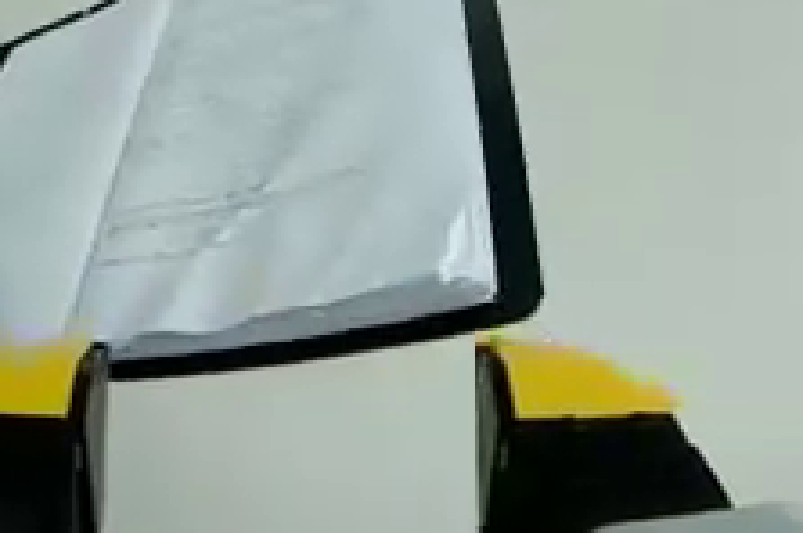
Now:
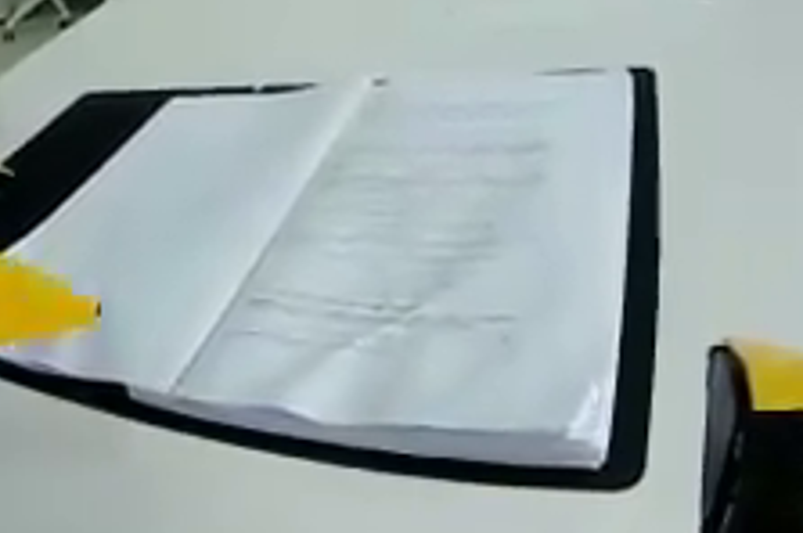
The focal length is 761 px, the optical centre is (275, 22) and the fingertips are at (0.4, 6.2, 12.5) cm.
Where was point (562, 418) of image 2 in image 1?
[433, 258]
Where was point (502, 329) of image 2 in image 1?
[354, 180]
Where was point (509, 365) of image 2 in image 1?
[369, 216]
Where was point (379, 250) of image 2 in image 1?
[222, 135]
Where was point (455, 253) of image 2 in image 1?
[294, 115]
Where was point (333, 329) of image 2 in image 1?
[192, 232]
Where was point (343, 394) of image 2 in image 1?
[216, 296]
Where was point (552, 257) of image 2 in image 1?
[391, 87]
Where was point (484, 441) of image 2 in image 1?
[360, 305]
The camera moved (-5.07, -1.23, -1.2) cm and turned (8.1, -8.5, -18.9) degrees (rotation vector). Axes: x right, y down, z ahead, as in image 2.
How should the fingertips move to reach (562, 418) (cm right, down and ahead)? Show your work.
In image 1: (433, 258)
Lens distortion: too large to triangulate
Estimated depth ≈ 23.5 cm
Right of the camera ≈ 10.4 cm
Down from the camera ≈ 14.3 cm
Offset = (right, down, depth) - fingertips = (10.4, 14.3, 23.5) - (0.4, 6.2, 12.5) = (10.0, 8.1, 11.0) cm
Between the fingers? no
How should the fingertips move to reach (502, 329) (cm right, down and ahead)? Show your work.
In image 1: (354, 180)
Lens distortion: too large to triangulate
Estimated depth ≈ 29.2 cm
Right of the camera ≈ 9.5 cm
Down from the camera ≈ 12.9 cm
Offset = (right, down, depth) - fingertips = (9.5, 12.9, 29.2) - (0.4, 6.2, 12.5) = (9.1, 6.7, 16.7) cm
Between the fingers? no
